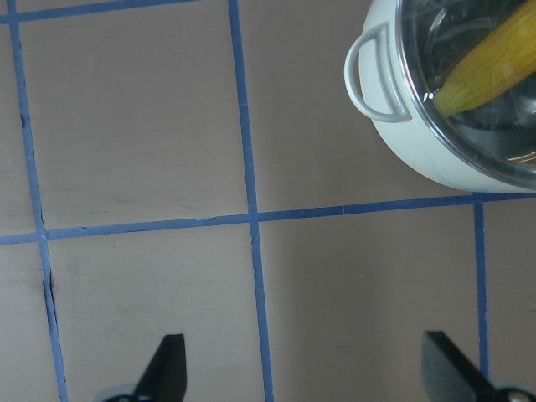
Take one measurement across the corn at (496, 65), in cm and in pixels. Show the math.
Real size ≈ 4.5 cm
Edges: (478, 45), (514, 84)
Size in the image = √((514 − 478)² + (84 − 45)²) = 53 px
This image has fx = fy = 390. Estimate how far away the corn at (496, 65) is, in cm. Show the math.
Depth = focal length × real size / size in the image = 390 × 4.5 / 53 = 33.1 cm
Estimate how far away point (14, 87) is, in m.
0.419
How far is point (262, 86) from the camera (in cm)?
40.9
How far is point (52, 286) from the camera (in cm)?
43.7
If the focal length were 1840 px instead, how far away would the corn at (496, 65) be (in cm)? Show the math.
Depth = focal length × real size / size in the image = 1840 × 4.5 / 53 = 156.2 cm
